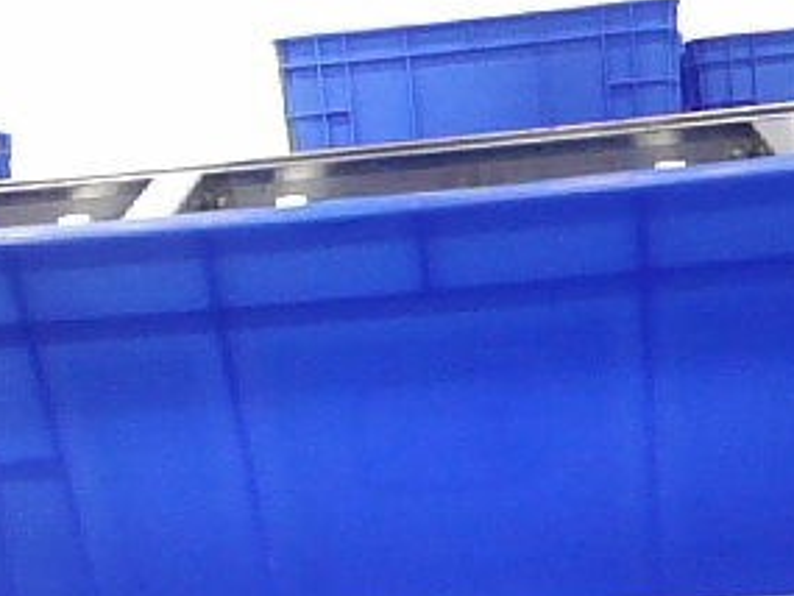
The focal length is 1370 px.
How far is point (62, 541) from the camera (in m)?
0.490
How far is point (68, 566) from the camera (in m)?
0.494
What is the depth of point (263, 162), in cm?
113.7
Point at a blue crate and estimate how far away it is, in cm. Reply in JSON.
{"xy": [605, 62], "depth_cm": 147.6}
